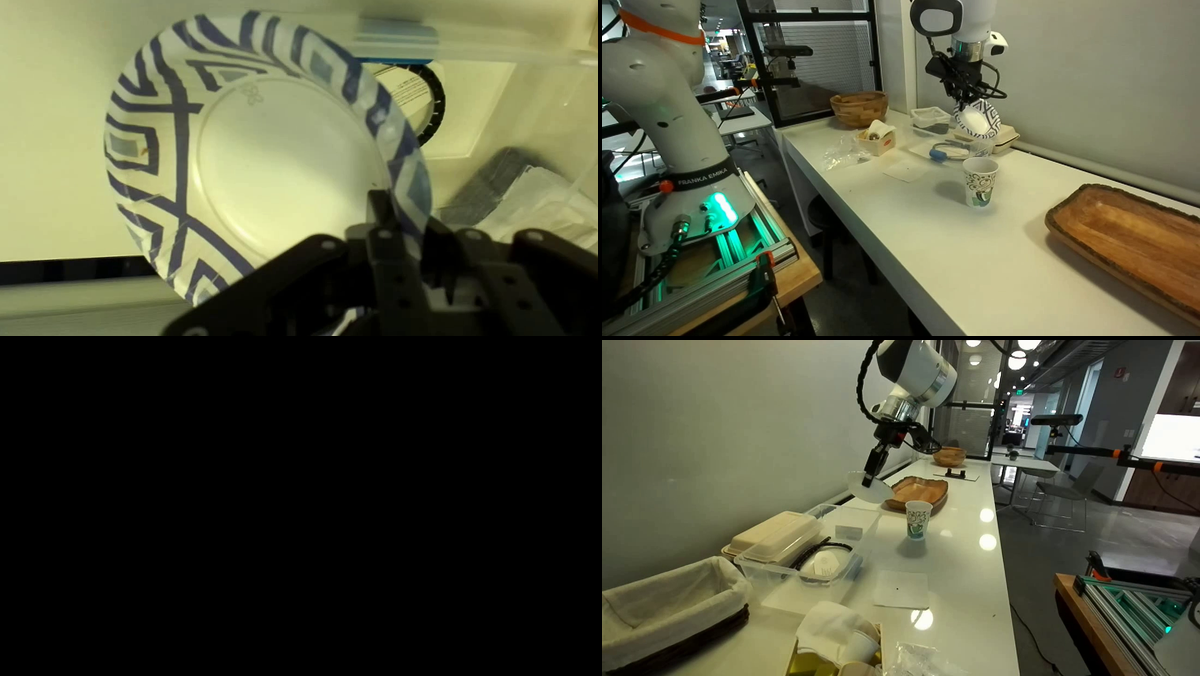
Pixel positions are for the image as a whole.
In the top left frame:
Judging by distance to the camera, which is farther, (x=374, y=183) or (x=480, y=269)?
(x=374, y=183)

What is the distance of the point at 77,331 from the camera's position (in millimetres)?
471

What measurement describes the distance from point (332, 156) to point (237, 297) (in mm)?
101

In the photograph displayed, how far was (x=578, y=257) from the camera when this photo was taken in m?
0.110

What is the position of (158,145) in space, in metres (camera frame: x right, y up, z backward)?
(-0.068, 0.011, -0.198)

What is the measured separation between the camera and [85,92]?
12.52 inches

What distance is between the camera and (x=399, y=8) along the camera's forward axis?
331mm

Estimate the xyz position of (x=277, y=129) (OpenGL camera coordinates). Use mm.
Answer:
(-10, 18, -193)

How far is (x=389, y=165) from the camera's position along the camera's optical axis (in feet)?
0.435

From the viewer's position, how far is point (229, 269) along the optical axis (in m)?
0.218

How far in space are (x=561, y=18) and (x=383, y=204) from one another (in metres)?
0.348

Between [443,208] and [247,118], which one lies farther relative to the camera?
[443,208]

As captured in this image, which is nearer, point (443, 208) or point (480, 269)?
point (480, 269)

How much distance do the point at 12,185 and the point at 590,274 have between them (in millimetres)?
411

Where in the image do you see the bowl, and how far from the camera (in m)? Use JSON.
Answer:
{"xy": [287, 163], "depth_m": 0.200}

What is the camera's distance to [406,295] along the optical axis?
0.090 m

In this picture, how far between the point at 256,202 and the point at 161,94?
73 millimetres

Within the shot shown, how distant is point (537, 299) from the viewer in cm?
8.7
